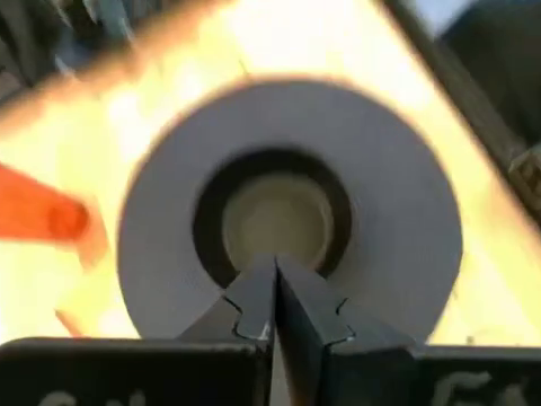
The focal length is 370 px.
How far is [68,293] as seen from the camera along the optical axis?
43.6cm

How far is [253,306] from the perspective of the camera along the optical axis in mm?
70

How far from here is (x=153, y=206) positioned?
1.452 feet

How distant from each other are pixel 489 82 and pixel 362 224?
203 millimetres

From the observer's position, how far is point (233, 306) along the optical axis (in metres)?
0.070

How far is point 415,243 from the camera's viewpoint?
376 millimetres

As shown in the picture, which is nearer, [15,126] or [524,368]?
[524,368]

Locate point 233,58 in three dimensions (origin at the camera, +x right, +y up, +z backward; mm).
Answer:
(-49, 190, -477)

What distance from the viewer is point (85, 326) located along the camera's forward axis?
0.421 meters

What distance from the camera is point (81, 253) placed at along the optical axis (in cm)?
44.7

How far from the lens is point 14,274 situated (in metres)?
0.457

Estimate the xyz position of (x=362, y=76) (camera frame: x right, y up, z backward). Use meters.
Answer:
(0.106, 0.148, -0.437)

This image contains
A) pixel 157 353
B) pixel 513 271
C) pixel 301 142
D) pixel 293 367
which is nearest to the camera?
pixel 157 353

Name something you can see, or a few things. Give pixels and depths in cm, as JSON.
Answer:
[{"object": "bowl", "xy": [274, 224], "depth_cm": 40.4}]

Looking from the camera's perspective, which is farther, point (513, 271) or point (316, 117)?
point (316, 117)

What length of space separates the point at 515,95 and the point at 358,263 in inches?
9.32

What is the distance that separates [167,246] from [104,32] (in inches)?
12.81

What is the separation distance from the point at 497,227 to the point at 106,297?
1.415ft
